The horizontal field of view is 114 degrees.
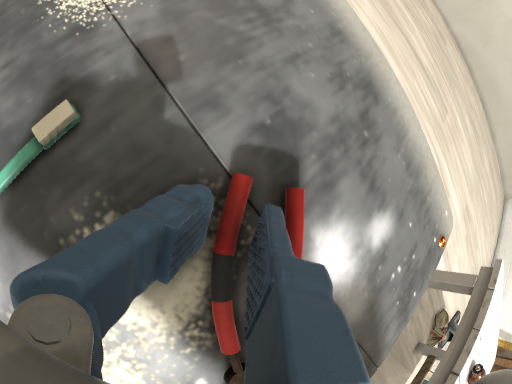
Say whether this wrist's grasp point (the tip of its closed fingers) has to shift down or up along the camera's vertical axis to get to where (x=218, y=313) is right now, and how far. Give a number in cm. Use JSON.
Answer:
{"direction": "down", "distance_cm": 5.0}

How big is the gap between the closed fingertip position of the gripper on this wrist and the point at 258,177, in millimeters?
36

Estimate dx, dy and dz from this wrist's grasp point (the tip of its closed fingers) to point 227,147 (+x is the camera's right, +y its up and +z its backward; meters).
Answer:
(-0.017, 0.047, -0.012)

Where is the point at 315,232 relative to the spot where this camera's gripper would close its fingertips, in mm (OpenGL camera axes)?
(44, -9, -38)

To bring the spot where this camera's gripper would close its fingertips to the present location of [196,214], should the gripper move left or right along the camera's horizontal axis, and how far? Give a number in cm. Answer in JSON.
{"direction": "left", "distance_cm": 2.5}

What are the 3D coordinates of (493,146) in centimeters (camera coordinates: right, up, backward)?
(199.6, 38.2, -148.6)

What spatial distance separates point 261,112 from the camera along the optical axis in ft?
0.549

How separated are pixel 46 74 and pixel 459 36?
2.273 metres

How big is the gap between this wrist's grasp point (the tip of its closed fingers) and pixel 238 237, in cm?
1.8

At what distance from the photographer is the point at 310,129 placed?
18.5 centimetres

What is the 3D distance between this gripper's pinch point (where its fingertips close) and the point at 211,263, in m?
0.034

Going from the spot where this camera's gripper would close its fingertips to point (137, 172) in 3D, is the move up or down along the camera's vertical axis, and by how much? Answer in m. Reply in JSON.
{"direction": "up", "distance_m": 0.031}

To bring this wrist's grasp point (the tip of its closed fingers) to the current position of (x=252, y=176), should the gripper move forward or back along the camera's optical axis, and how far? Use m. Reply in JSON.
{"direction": "forward", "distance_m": 0.019}

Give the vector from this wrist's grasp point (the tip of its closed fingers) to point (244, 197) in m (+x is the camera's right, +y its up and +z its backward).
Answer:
(-0.006, 0.017, -0.002)

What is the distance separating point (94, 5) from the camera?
11.7 cm

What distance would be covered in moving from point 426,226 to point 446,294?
1.001 m

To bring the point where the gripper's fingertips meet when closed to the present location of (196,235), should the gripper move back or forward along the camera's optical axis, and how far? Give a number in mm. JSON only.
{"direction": "back", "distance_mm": 26}

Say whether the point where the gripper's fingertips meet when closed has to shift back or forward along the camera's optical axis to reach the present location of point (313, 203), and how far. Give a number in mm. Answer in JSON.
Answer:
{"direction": "forward", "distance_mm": 39}

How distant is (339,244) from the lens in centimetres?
19.2

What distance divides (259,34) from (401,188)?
198mm
